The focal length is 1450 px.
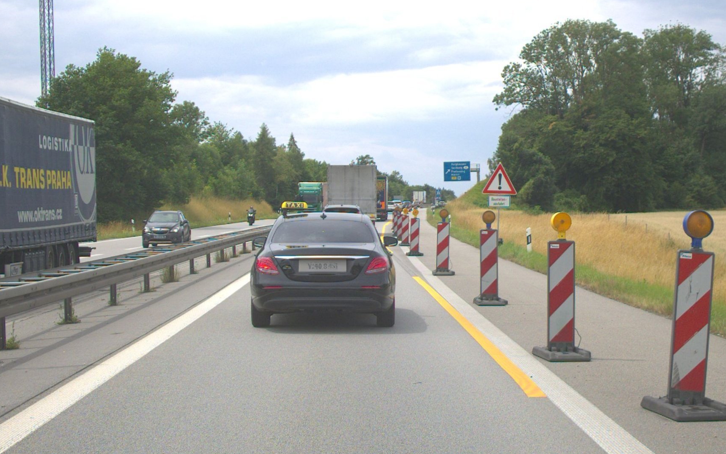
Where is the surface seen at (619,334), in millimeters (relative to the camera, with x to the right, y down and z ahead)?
(3095, 1291, 17526)

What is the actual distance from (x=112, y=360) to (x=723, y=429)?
6.53m

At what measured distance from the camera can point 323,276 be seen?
55.4 feet

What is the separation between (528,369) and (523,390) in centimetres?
151

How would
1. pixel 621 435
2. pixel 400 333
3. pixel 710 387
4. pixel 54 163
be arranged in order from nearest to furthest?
pixel 621 435 → pixel 710 387 → pixel 400 333 → pixel 54 163

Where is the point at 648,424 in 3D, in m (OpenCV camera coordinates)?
(2.03, 1.39, 10.31)

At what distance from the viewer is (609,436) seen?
9762mm

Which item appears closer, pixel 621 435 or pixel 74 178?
pixel 621 435

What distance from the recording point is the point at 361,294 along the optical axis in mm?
16856

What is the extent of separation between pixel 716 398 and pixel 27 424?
5.37 meters

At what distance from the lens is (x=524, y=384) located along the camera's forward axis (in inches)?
495

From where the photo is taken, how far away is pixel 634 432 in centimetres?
1006

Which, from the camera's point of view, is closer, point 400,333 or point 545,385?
point 545,385

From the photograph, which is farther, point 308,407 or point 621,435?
point 308,407

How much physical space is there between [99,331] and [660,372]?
326 inches

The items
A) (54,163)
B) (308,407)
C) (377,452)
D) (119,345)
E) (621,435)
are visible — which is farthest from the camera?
(54,163)

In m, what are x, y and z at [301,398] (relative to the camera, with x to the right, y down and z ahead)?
(-0.49, 1.36, 11.69)

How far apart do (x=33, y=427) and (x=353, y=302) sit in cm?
713

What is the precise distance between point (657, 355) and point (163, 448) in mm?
7380

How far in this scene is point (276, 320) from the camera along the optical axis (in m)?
17.7

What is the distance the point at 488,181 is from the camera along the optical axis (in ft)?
161

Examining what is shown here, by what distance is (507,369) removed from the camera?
45.6 feet

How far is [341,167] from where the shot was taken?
246 ft
